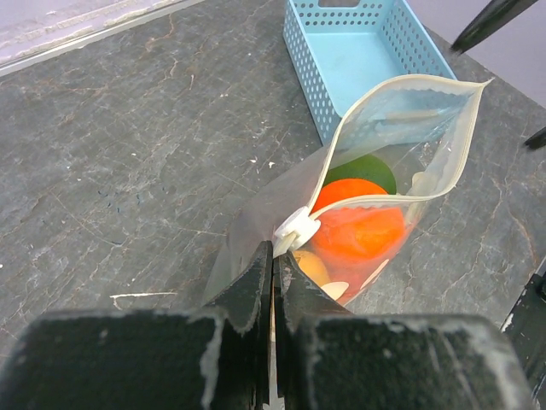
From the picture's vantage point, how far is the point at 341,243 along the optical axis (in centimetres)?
23.1

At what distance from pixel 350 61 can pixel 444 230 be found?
33.4 cm

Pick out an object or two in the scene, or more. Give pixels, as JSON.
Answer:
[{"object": "zipper", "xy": [388, 199]}]

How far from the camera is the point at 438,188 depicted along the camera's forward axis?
0.21m

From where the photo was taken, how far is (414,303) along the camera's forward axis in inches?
15.72

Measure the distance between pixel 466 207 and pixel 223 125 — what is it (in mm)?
372

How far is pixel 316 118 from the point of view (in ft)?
1.63

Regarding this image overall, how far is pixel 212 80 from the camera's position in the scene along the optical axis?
52.3 centimetres

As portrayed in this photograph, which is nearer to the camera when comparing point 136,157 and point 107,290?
point 107,290

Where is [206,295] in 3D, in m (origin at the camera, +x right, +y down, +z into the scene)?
(-0.079, 0.101, 0.366)

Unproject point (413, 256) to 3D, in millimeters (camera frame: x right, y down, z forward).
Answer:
(175, 68, 429)

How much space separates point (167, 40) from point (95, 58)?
0.381 feet

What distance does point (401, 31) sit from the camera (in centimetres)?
58.0

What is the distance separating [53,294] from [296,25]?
47.9 centimetres

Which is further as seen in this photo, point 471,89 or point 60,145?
point 60,145

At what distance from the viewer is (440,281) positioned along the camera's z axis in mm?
419

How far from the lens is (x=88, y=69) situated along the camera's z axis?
0.50m

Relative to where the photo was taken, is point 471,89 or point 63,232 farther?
point 63,232
